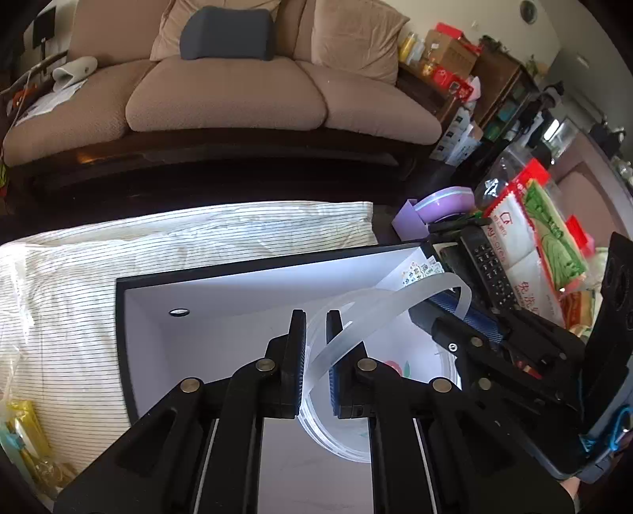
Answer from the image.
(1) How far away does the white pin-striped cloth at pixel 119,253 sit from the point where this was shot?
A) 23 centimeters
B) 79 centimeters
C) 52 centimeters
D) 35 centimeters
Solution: A) 23 centimeters
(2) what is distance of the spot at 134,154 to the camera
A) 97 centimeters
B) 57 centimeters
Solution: B) 57 centimeters
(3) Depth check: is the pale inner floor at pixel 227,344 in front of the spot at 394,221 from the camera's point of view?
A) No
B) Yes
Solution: B) Yes
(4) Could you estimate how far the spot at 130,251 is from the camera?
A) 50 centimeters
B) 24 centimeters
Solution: B) 24 centimeters
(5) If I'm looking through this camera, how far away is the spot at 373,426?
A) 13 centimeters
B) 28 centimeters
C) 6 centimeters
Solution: C) 6 centimeters
